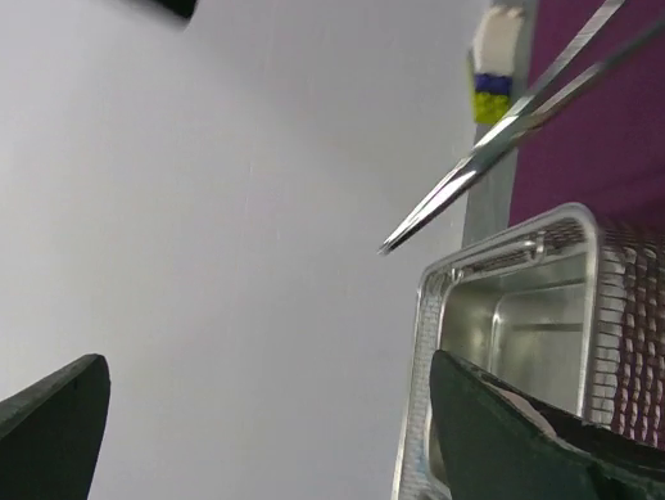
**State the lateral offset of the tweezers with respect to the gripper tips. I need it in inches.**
Right 7.6 inches.

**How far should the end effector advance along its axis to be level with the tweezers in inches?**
11.1 inches.

